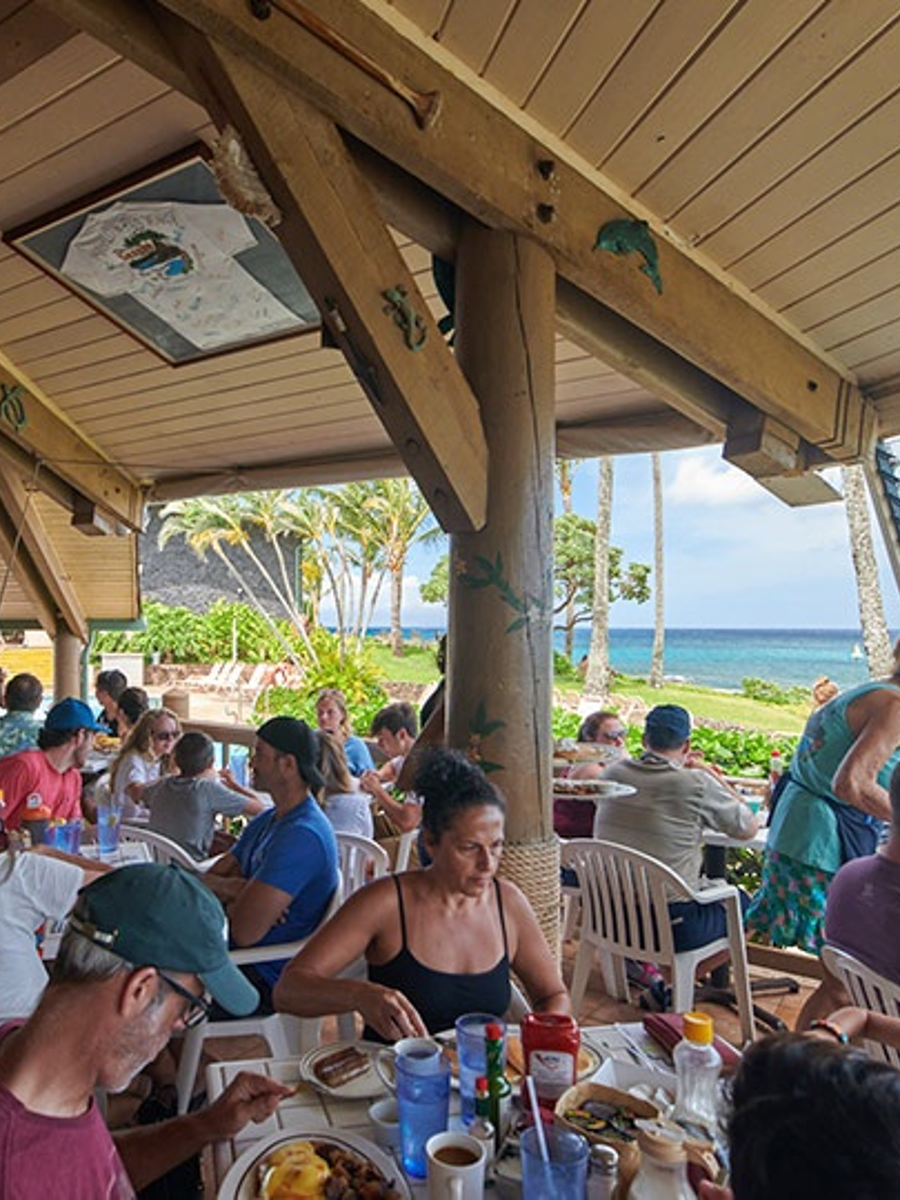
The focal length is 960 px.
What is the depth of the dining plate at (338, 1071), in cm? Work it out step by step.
Edges: (297, 1072), (386, 1070)
Physical span ~ 15.7 cm
Span in the image = sqrt((386 - 297)**2 + (1072 - 1070)**2) = 89 px
Distance = focal length * physical span / span in the image = 960 * 15.7 / 89 = 169.3 cm
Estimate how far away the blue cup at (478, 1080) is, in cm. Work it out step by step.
Edges: (493, 1016), (497, 1132)
Physical span ~ 20.0 cm
Span in the image = sqrt((497 - 493)**2 + (1132 - 1016)**2) = 116 px
Distance = focal length * physical span / span in the image = 960 * 20.0 / 116 = 165.5 cm
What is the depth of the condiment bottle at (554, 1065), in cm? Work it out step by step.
Edges: (550, 1013), (550, 1107)
Physical span ~ 16.3 cm
Span in the image = 1107 - 1013 = 94 px
Distance = focal length * physical span / span in the image = 960 * 16.3 / 94 = 166.5 cm
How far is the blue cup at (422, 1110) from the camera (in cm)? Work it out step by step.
Edges: (419, 1038), (425, 1180)
Physical span ~ 21.9 cm
Span in the image = sqrt((425 - 419)**2 + (1180 - 1038)**2) = 142 px
Distance = focal length * physical span / span in the image = 960 * 21.9 / 142 = 148.1 cm
